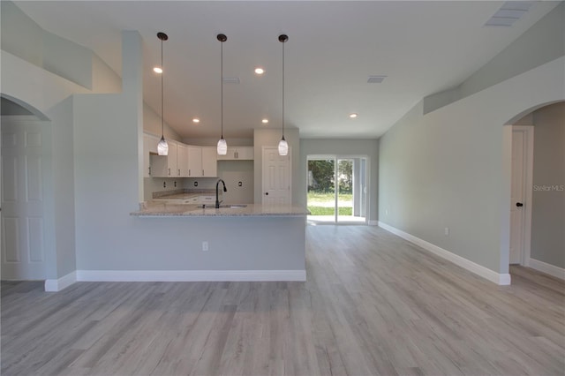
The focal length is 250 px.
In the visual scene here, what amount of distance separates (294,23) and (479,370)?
11.9 ft

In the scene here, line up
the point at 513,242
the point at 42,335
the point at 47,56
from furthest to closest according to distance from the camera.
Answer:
1. the point at 513,242
2. the point at 47,56
3. the point at 42,335

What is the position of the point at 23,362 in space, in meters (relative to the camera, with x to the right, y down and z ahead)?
(-1.86, 1.25, 1.79)

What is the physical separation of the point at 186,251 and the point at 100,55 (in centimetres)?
308

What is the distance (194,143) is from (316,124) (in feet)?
10.8

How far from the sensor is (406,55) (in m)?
3.47

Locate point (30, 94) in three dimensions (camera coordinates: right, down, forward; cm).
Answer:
(-270, -101, 267)

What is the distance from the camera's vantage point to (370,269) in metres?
3.64

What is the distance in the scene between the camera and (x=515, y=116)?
2.98m

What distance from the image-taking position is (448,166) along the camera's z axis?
416 cm

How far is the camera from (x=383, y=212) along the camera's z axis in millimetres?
6691

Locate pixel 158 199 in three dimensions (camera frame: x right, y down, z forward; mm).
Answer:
(-2521, 242, 5059)

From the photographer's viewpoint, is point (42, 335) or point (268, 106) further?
point (268, 106)

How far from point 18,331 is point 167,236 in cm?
146

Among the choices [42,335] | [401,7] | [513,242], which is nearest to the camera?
[42,335]

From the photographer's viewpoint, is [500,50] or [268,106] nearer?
[500,50]

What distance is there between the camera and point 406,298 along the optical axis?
2.76 m

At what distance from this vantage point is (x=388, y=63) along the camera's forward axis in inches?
144

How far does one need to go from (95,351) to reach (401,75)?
4967 millimetres

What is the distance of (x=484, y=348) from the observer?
196 centimetres

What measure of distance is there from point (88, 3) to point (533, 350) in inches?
206

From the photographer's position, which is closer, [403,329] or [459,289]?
[403,329]

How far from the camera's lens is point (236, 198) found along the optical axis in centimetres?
677
